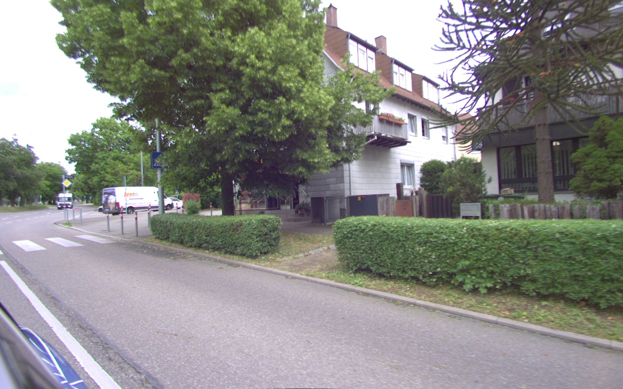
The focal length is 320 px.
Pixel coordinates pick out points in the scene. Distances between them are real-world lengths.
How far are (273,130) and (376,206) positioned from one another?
5590mm

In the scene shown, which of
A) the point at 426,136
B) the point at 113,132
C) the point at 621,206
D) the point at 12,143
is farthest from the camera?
the point at 12,143

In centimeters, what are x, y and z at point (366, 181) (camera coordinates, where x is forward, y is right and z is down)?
(1591, 296, -57)

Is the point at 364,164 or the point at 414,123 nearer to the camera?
the point at 364,164

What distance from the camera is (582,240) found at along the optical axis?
365cm

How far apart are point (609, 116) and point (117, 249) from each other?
14.2 m

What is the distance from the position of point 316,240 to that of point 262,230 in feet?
7.91

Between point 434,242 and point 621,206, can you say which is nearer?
point 434,242

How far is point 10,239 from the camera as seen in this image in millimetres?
13535

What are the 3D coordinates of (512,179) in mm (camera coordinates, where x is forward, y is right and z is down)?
(12407, 7891, -533)

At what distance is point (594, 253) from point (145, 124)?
14.5 m

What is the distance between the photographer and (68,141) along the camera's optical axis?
52.5 metres

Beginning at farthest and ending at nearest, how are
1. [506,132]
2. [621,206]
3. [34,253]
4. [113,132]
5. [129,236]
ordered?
[113,132] > [129,236] > [506,132] > [34,253] > [621,206]

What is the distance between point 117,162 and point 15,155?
71.5 feet

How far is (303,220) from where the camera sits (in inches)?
617

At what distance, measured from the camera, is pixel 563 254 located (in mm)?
3748

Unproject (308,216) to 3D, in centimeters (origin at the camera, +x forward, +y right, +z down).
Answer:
(1619, 10, 112)

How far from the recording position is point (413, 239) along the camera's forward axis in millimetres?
4899

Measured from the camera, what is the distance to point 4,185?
2040 inches

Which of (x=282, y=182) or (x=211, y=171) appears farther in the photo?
(x=282, y=182)

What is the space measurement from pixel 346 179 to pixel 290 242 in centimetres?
638

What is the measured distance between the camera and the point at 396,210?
1145 centimetres

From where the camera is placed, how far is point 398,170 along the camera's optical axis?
1831cm
